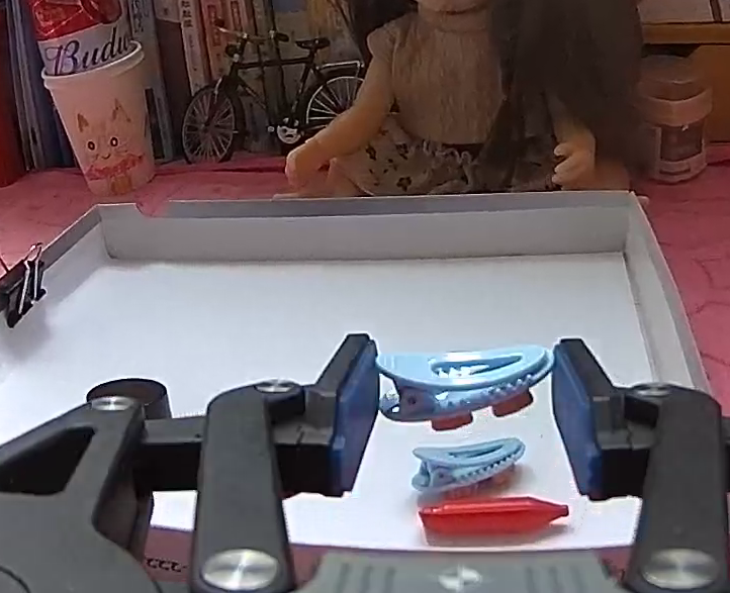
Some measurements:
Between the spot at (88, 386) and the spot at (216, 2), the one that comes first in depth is the spot at (88, 386).
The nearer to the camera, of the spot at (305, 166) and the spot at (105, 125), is the spot at (305, 166).
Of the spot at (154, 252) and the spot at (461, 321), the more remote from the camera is the spot at (154, 252).
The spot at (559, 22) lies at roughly 37.8 cm from the camera.
